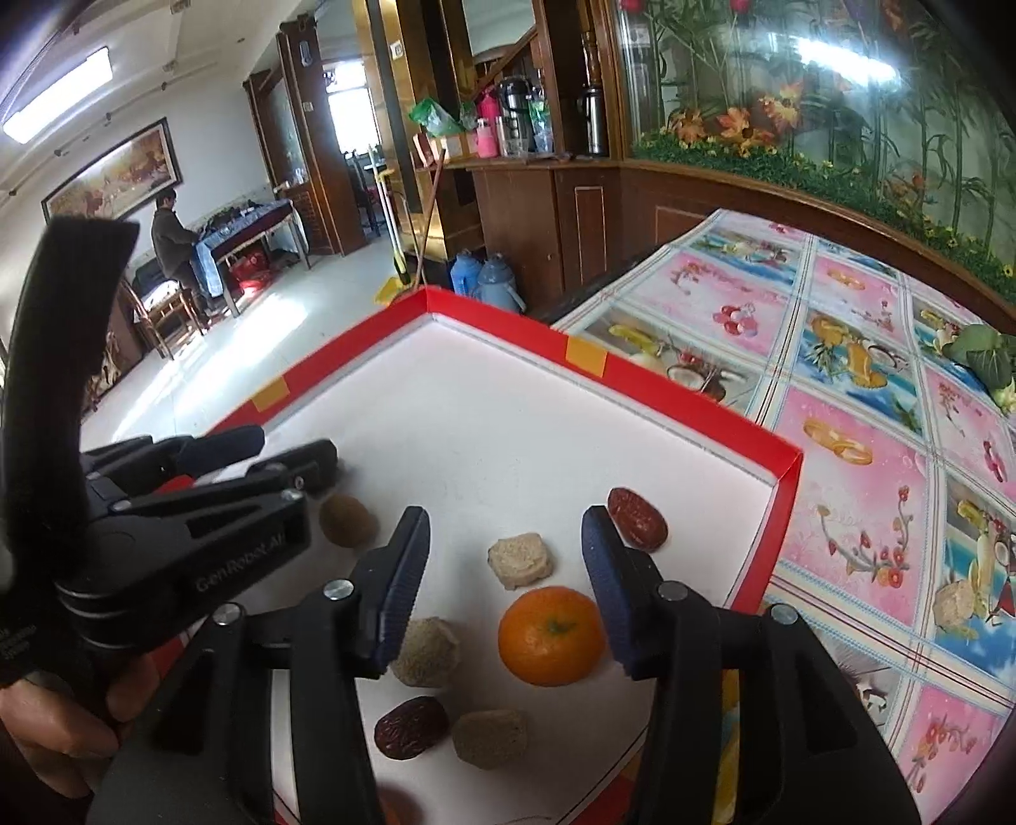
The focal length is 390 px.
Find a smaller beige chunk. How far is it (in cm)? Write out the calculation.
Location: (520, 560)
Edges: (492, 569), (548, 550)
Span in the image = √((548 − 492)² + (569 − 550)²) = 59 px
True span ≈ 2.2 cm
Depth = focal length × true span ÷ span in the image = 390 × 2.2 ÷ 59 = 14.5 cm
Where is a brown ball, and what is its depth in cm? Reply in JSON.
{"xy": [347, 522], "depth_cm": 14.8}
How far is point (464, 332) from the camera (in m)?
0.26
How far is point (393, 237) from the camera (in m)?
2.04
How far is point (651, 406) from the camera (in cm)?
19.0
